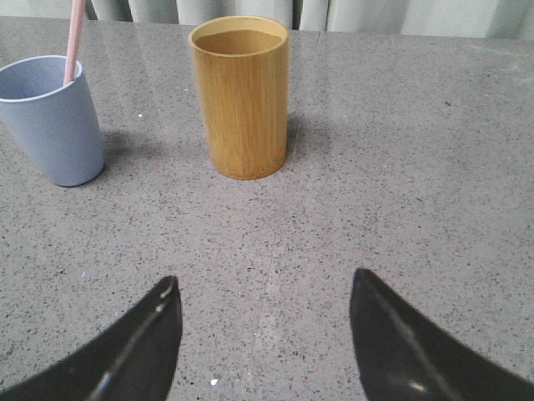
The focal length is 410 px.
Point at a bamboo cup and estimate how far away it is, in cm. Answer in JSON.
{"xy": [230, 112], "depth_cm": 33.9}
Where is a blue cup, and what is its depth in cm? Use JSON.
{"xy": [48, 116], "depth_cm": 33.2}
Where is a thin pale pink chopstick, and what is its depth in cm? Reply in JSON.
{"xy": [77, 17], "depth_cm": 30.9}
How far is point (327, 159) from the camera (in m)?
0.42
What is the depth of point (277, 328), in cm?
28.6
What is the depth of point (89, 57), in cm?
59.5
